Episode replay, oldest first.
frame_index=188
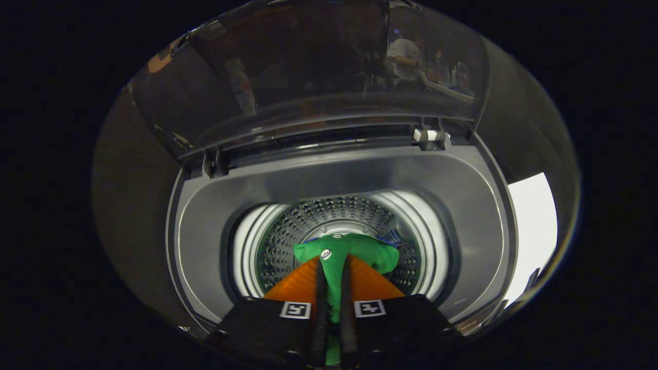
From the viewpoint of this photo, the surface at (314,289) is 0.085m away.
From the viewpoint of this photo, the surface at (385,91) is 0.146m away.
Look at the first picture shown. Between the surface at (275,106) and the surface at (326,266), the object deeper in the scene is the surface at (275,106).
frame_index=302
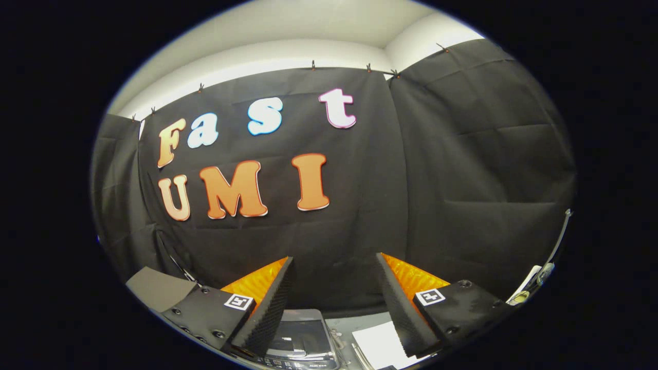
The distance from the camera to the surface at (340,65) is 0.856m.
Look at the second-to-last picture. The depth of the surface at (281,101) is 0.152m.
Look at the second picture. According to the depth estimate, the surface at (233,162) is 0.760m from the camera.
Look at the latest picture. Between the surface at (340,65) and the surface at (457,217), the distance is 1.350m.
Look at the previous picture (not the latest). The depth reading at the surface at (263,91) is 0.137m.
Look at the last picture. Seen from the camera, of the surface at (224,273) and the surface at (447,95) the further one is the surface at (224,273).
